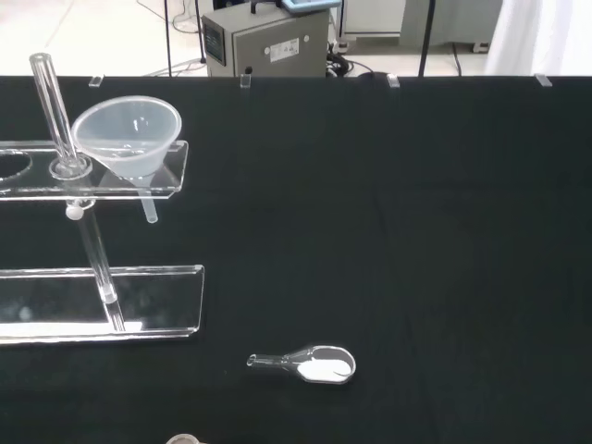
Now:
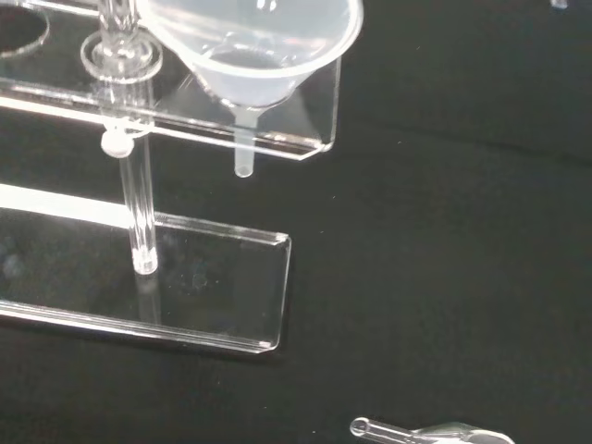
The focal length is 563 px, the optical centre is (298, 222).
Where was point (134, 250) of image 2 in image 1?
[99, 287]
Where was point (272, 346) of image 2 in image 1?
[195, 328]
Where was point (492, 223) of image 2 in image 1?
[342, 235]
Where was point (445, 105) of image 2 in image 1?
[309, 168]
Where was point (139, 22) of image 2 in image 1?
[77, 150]
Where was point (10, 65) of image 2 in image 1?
[14, 181]
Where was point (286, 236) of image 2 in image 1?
[201, 266]
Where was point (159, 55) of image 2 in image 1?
[90, 163]
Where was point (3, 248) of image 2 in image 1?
[17, 304]
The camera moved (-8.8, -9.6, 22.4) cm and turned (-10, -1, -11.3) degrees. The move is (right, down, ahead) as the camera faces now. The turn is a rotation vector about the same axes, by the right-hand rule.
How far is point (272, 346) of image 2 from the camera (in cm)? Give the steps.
Match in image 1: (195, 328)
Lens distortion: small
Without the rotation = (195, 328) rotated by (10, 1, 11.3) degrees = (198, 208)
Parallax in y = 208 - 346 = -138 px
Pixels from centre = 208 - 222 = -14 px
Depth = (focal length * move down - pixels from centre * move ahead) / parallax = (563 * (-9.6) - (-14) * 22.4) / (-138) = (-5404.8 - (-313.6)) / (-138) = -5091.2 / (-138) = 36.9 cm
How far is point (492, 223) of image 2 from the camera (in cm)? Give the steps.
Match in image 1: (342, 235)
Lens distortion: small
Without the rotation = (342, 235) rotated by (10, 1, 11.3) degrees = (359, 146)
Parallax in x = 359 - 492 = -133 px
Pixels from centre = 359 - 298 = 61 px
Depth = (focal length * move right - pixels from centre * move ahead) / parallax = (563 * (-8.8) - 61 * 22.4) / (-133) = (-4954.4 - 1366.4) / (-133) = -6320.8 / (-133) = 47.5 cm
